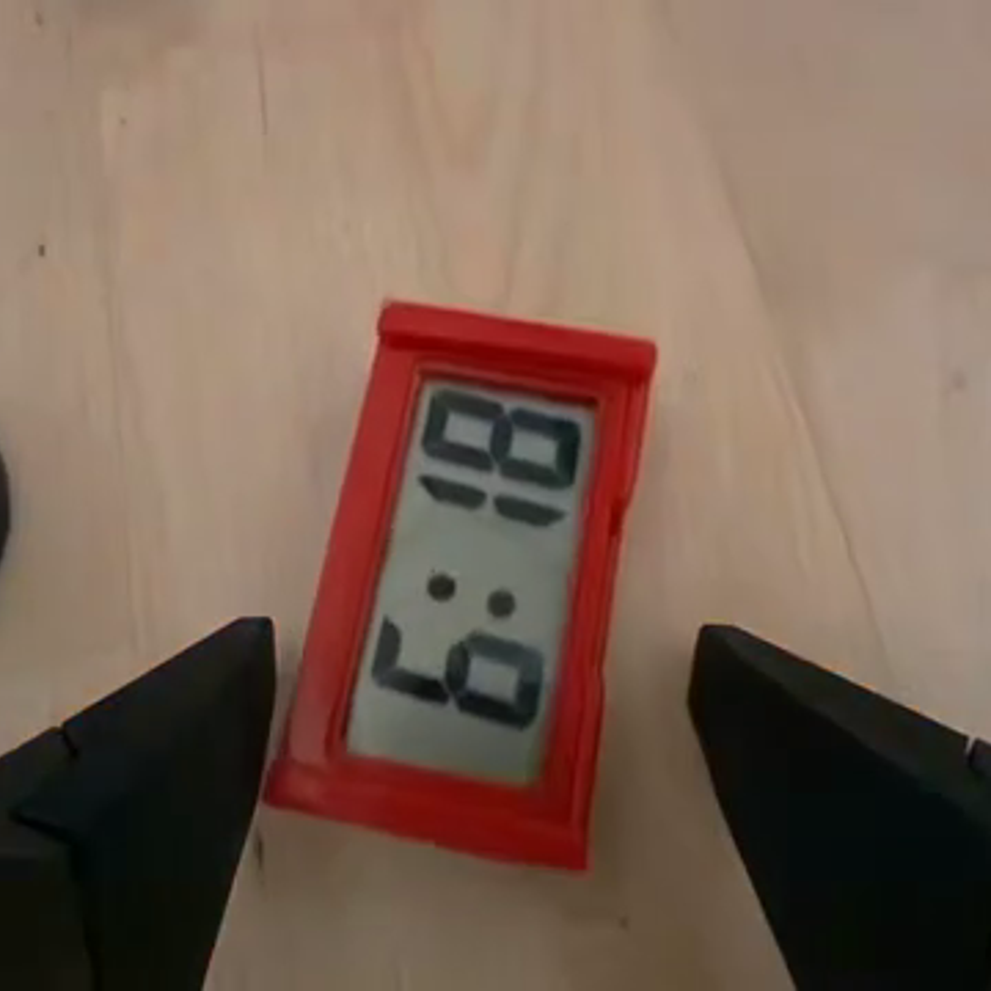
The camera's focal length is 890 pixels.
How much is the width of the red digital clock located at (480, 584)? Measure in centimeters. 3.3 centimeters
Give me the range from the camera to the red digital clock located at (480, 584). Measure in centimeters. 10.3 centimeters
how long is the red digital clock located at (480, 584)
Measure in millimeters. 61 millimeters
